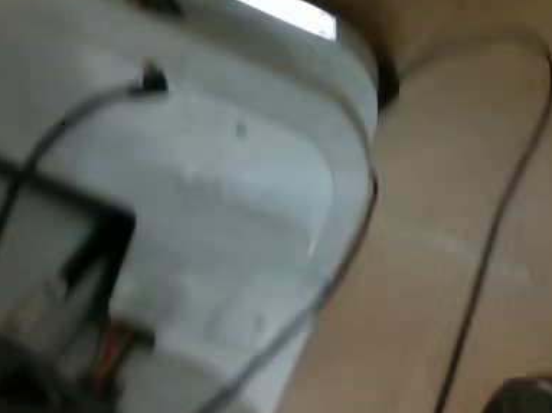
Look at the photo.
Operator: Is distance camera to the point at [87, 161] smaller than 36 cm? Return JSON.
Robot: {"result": false}
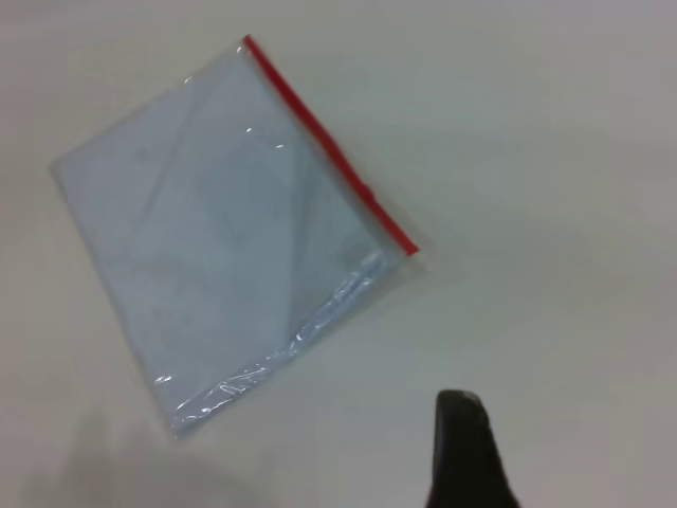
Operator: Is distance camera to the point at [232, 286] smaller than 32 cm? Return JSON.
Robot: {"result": false}
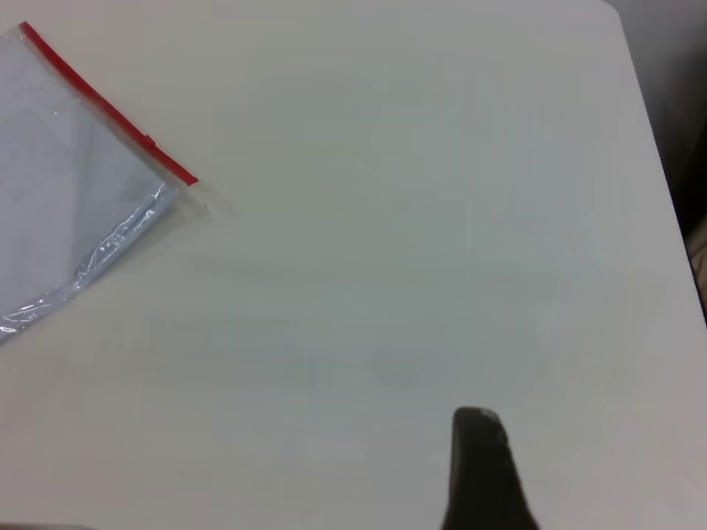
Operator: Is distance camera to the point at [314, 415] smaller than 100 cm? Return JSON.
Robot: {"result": true}
